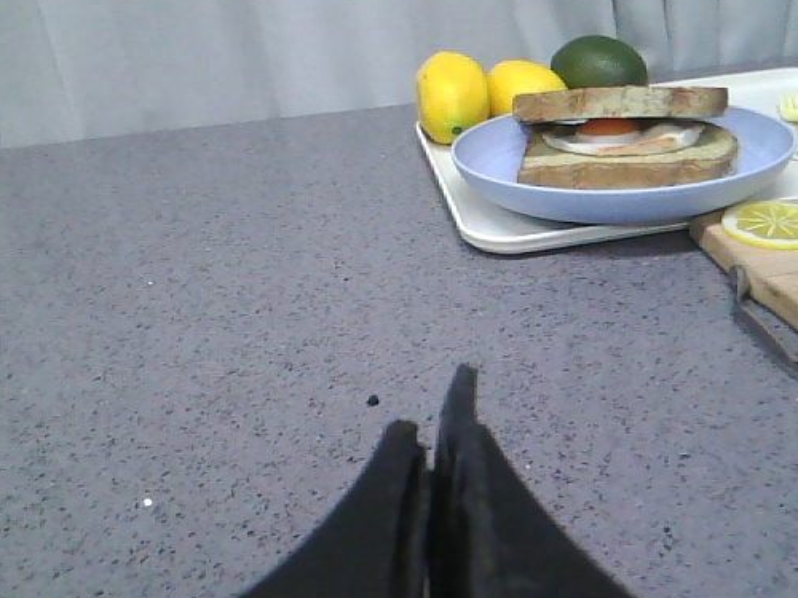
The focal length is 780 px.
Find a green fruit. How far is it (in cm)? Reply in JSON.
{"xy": [591, 61], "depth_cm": 64.1}
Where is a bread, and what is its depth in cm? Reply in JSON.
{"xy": [551, 168], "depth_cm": 50.9}
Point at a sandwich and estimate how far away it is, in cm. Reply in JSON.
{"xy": [597, 137], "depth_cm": 52.3}
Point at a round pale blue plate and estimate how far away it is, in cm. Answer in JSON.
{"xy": [487, 153], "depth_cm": 57.9}
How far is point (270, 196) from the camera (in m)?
0.596
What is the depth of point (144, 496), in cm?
32.3
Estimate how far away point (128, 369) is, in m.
0.406
